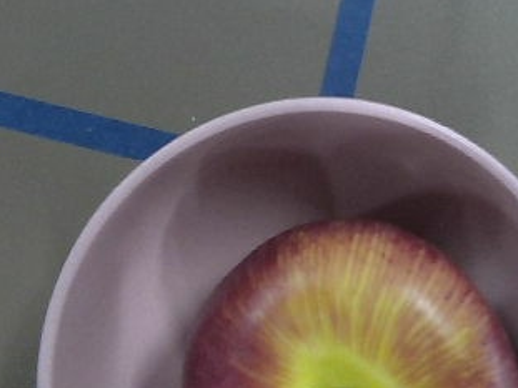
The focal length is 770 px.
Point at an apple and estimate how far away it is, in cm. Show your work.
Position in the image: (352, 372)
Opposite edges: (189, 362), (515, 362)
Size in the image = 515 - 189 = 326 px
Physical size ≈ 7.5 cm
Distance = focal length * physical size / size in the image = 770 * 7.5 / 326 = 17.7 cm
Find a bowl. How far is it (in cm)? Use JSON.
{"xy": [120, 222], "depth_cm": 18.0}
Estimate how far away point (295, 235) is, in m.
0.185
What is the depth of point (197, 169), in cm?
18.8
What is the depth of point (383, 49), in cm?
22.7
